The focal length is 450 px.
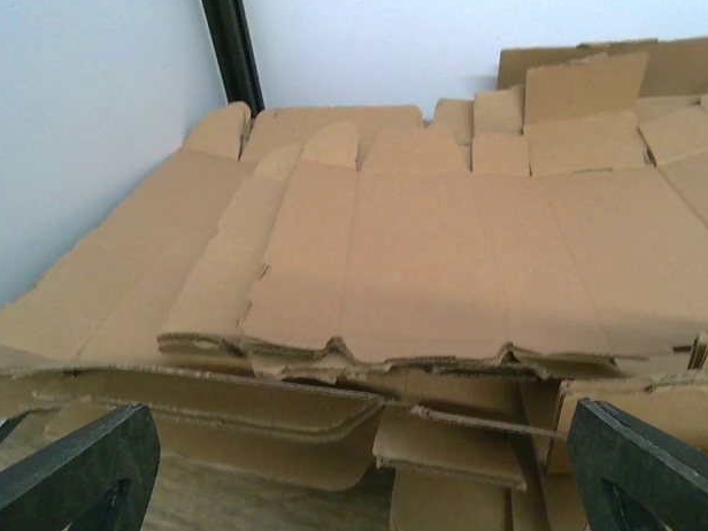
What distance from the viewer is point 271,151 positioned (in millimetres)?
415

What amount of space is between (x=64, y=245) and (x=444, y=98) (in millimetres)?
359

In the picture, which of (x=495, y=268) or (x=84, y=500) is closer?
(x=84, y=500)

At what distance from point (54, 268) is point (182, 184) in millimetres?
119

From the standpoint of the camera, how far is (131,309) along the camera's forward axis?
10.17 inches

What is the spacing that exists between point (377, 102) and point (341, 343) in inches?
12.96

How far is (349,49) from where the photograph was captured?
1.463 ft

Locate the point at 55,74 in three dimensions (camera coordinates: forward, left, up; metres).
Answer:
(0.311, 0.206, 0.132)

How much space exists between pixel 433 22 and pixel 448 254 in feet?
0.82

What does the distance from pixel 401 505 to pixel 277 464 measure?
0.181ft

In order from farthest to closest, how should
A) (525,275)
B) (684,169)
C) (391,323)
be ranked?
(684,169) > (525,275) > (391,323)

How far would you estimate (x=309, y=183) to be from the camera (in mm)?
342

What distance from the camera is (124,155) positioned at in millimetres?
378

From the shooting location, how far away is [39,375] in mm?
201

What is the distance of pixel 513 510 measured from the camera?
0.18 m

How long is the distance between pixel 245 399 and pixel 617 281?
8.42 inches

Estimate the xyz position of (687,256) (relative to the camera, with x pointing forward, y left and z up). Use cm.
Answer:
(26.3, -19.9, 0.5)

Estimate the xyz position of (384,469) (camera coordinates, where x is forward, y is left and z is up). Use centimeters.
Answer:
(20.4, -1.4, -9.3)

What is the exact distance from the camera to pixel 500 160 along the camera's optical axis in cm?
35.8

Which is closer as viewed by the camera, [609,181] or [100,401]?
[100,401]

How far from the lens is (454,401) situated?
0.654 feet

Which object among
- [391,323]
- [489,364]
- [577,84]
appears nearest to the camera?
[489,364]

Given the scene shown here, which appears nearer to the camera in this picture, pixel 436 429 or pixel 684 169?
pixel 436 429
